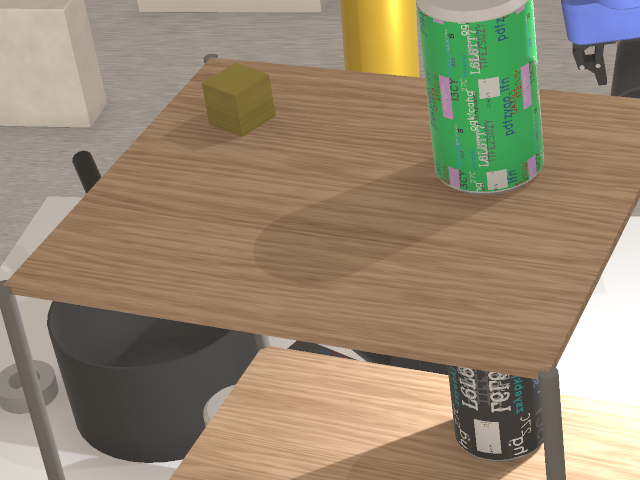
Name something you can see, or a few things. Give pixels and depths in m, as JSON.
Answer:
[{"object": "block", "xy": [238, 99], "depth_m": 1.158}]

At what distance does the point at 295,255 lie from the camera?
105.2 cm

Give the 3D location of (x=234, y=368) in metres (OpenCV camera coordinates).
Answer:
(-0.079, 0.119, 1.691)

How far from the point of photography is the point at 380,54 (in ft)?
4.885

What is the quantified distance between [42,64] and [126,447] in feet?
7.660

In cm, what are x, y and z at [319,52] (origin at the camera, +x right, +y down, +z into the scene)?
(-0.1, -42.8, 415.9)

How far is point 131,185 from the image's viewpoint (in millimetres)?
1140

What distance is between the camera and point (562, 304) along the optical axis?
98.0cm

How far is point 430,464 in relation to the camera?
1.269 meters

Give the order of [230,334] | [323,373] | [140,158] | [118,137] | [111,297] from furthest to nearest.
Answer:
[118,137] → [230,334] → [323,373] → [140,158] → [111,297]

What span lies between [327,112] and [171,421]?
22.67 inches

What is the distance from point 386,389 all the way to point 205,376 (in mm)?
360

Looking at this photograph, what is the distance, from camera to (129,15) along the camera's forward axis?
4443 millimetres

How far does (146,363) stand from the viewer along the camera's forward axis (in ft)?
6.020

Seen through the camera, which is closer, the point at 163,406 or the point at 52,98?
the point at 163,406

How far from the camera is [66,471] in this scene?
1717 mm

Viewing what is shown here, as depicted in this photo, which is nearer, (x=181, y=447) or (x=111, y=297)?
(x=111, y=297)

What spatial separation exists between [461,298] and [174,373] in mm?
695
